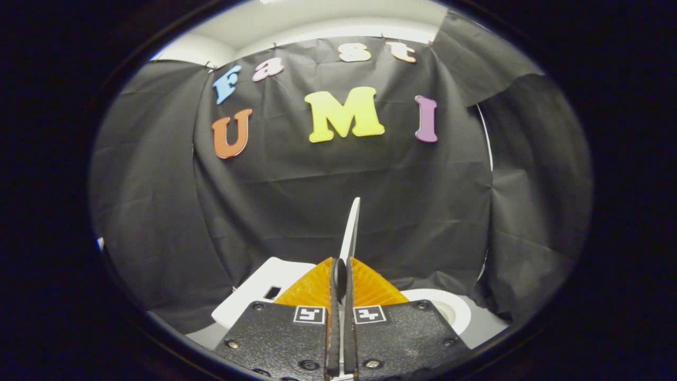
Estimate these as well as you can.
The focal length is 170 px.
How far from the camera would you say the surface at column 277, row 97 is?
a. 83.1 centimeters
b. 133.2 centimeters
a.
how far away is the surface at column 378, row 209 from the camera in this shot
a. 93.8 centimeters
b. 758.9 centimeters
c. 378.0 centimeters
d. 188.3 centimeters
a.
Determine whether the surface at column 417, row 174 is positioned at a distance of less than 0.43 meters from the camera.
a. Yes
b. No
b.
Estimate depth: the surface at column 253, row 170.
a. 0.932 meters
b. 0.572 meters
a.
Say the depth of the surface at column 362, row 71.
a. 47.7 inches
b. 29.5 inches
b.
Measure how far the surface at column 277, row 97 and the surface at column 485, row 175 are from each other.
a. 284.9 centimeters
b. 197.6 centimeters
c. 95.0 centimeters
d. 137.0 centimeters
d.
